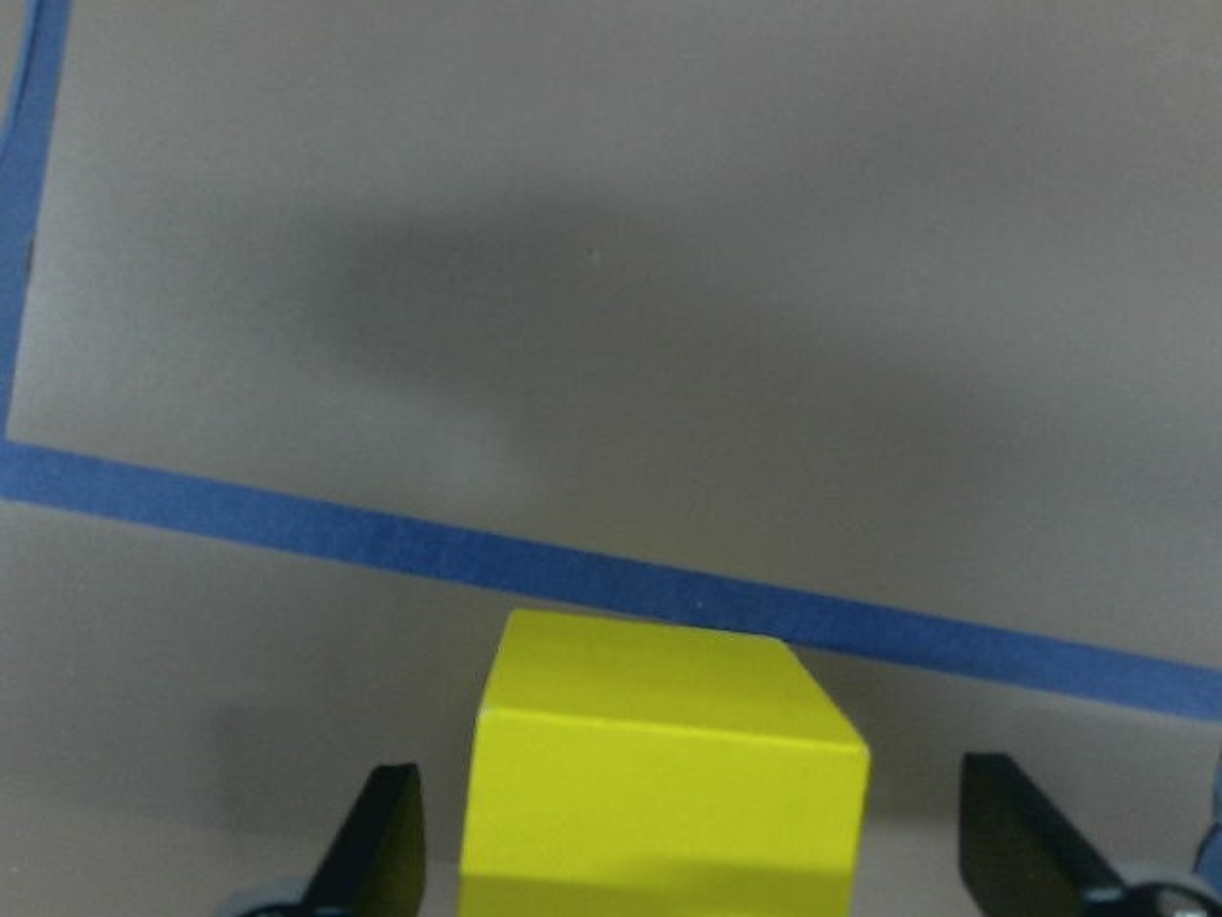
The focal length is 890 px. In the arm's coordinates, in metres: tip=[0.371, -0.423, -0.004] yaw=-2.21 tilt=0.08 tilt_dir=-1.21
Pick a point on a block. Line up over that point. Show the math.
Block: pixel (663, 768)
Where the gripper would land: (680, 765)
Error right in the image ~ -0.008 m
Error up in the image ~ 0.022 m
Image right, in the arm's axes = (cos(yaw), sin(yaw)) = (cos(-2.21), sin(-2.21)) = (-0.597, -0.803)
Image up, in the arm's axes = (-sin(yaw), cos(yaw)) = (0.803, -0.597)
Move = error right * image right + error up * image up = -0.008 * (-0.597, -0.803) + 0.022 * (0.803, -0.597) = (0.022, -0.007) m
Goal = tip + move = (0.371, -0.423) + (0.022, -0.007) = (0.393, -0.430) m
Length of the move = sqrt(0.022**2 + (-0.007)**2) = 0.023 m
Lined up before moving (within 0.02 m)? 0.023 >= 0.02, so no
